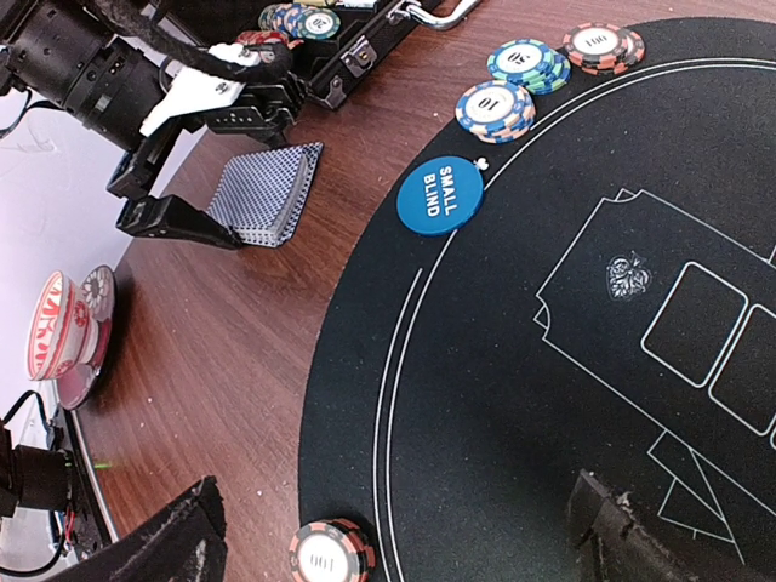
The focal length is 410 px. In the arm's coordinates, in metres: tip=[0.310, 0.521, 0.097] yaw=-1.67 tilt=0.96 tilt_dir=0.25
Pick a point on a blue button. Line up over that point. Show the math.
Blue button: at (440, 197)
Going straight down, the gripper lands at: (483, 493)
Error right in the image ~ -0.006 m
Error up in the image ~ 0.144 m
Image right, in the arm's axes = (cos(yaw), sin(yaw)) = (cos(-1.67), sin(-1.67)) = (-0.099, -0.995)
Image up, in the arm's axes = (-sin(yaw), cos(yaw)) = (0.995, -0.099)
Move = error right * image right + error up * image up = -0.006 * (-0.099, -0.995) + 0.144 * (0.995, -0.099) = (0.144, -0.008) m
Goal = tip + move = (0.310, 0.521) + (0.144, -0.008) = (0.454, 0.513) m
Length of the move = sqrt(0.144**2 + (-0.008)**2) = 0.144 m
Lined up to begin with (within 0.02 m)? 0.144 >= 0.02, so no
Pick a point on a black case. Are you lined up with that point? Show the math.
Black case: at (337, 63)
Going straight down, the gripper lands at: (483, 493)
Error right in the image ~ -0.064 m
Error up in the image ~ 0.276 m
Image right, in the arm's axes = (cos(yaw), sin(yaw)) = (cos(-1.67), sin(-1.67)) = (-0.099, -0.995)
Image up, in the arm's axes = (-sin(yaw), cos(yaw)) = (0.995, -0.099)
Move = error right * image right + error up * image up = -0.064 * (-0.099, -0.995) + 0.276 * (0.995, -0.099) = (0.281, 0.036) m
Goal = tip + move = (0.310, 0.521) + (0.281, 0.036) = (0.591, 0.557) m
Length of the move = sqrt(0.281**2 + 0.036**2) = 0.283 m
Lined up (within 0.02 m)? 0.283 >= 0.02, so no
